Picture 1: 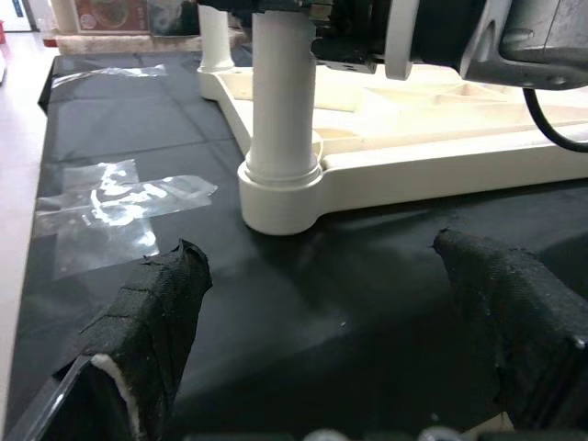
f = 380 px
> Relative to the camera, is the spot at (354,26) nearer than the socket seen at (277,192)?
Yes
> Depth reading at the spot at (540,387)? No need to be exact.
6 cm
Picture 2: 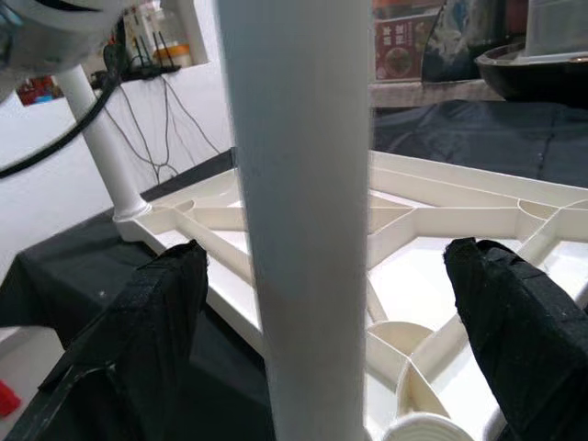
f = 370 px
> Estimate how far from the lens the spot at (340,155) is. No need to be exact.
9 cm
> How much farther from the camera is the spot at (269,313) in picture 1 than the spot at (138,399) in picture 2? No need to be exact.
13 cm
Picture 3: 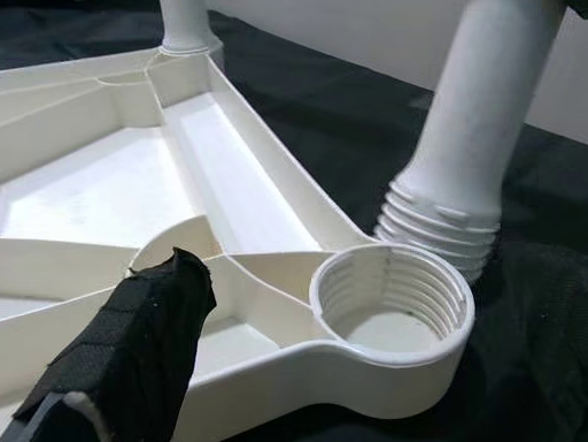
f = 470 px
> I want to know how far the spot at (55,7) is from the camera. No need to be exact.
78 cm
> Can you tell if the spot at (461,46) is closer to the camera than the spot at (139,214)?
Yes
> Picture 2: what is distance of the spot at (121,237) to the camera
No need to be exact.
52 cm
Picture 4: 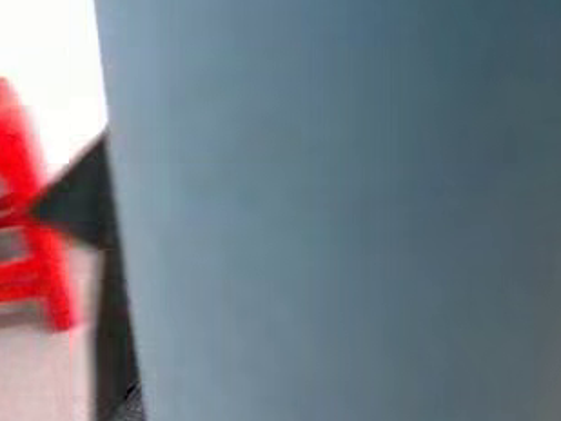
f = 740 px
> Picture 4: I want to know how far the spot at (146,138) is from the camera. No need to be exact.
5 cm
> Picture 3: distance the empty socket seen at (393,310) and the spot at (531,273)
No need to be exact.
12 cm
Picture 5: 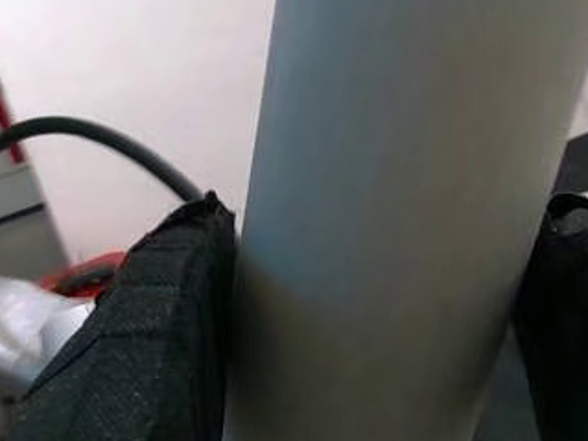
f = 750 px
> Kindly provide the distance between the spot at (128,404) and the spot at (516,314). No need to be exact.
5 cm
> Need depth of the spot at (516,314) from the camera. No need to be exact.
10 cm
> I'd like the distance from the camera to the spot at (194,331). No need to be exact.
8 cm
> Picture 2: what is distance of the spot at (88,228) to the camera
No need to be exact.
59 cm
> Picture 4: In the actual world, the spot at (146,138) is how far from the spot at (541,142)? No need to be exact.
3 cm
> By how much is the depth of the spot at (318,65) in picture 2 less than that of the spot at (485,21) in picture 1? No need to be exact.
6 cm
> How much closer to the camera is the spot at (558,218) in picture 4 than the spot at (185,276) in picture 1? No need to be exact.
4 cm
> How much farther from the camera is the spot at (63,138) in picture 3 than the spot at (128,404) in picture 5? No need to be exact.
29 cm
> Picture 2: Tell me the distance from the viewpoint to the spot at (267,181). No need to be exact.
9 cm
